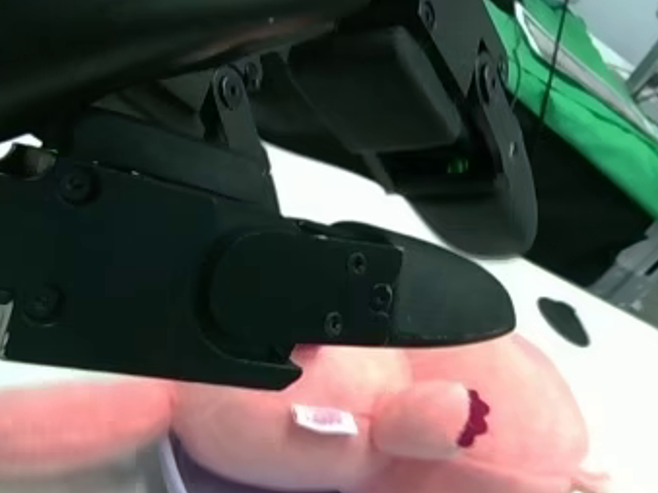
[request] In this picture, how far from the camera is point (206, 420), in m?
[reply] 0.281 m
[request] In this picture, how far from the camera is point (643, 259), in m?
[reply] 1.087 m
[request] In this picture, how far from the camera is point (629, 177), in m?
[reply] 0.991 m
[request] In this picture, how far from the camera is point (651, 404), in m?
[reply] 0.665 m
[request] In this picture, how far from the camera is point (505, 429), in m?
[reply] 0.307 m
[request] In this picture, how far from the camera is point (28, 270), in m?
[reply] 0.088 m
